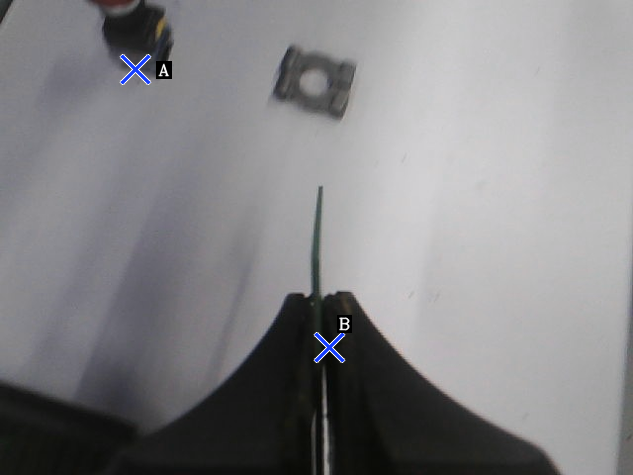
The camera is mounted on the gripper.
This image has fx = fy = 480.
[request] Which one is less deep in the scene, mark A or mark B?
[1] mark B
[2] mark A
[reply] 1
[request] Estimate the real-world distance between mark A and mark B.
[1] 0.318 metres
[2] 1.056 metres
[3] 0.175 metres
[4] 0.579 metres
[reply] 1
